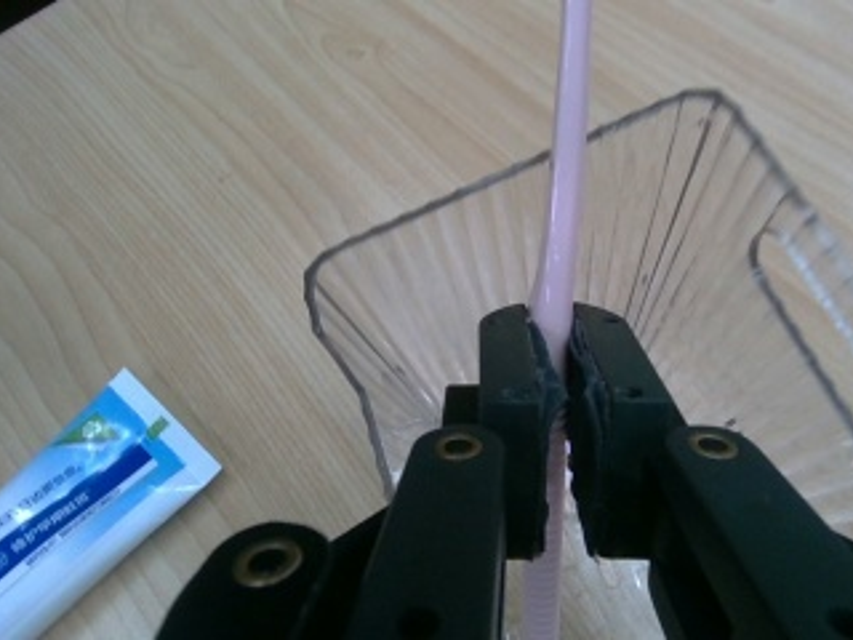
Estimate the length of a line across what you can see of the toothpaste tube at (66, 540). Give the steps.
Actual span ≈ 4.4 cm
Opposite edges: (10, 482), (101, 576)
Apparent span = √((101 − 10)² + (576 − 482)²) = 131 px
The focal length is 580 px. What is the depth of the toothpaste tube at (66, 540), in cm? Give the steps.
Distance from the camera = focal length × actual span / apparent span = 580 × 4.4 / 131 = 19.5 cm
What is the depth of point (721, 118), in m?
0.251
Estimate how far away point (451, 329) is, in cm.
22.2
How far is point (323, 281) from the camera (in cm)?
23.5
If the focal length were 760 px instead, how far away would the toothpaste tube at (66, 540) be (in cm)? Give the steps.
Distance from the camera = focal length × actual span / apparent span = 760 × 4.4 / 131 = 25.5 cm
